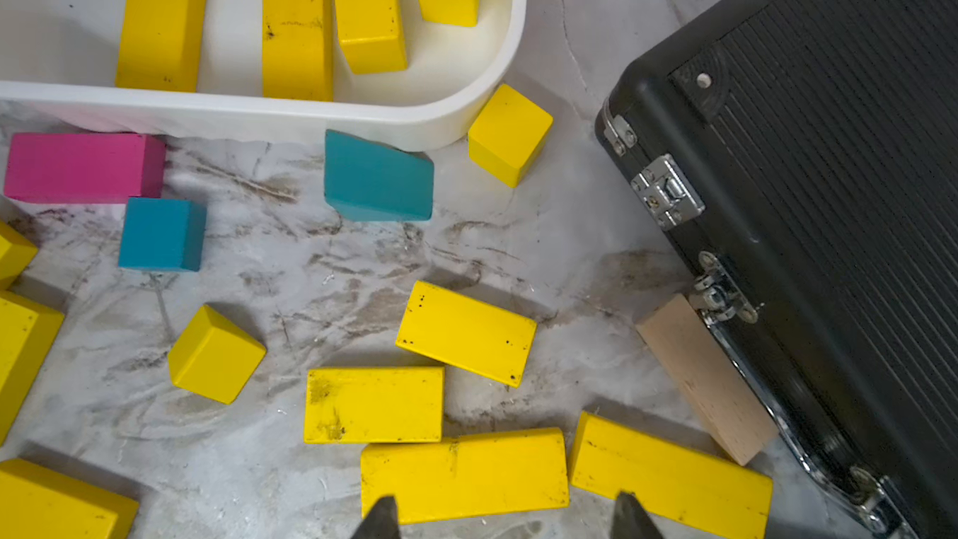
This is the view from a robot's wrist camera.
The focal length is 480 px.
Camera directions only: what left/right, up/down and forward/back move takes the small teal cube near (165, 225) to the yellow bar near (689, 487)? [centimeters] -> right by 23.9, then down by 11.1, then back by 0.2
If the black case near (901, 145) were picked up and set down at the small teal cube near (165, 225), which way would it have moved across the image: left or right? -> left
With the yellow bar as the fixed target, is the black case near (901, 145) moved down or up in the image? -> down
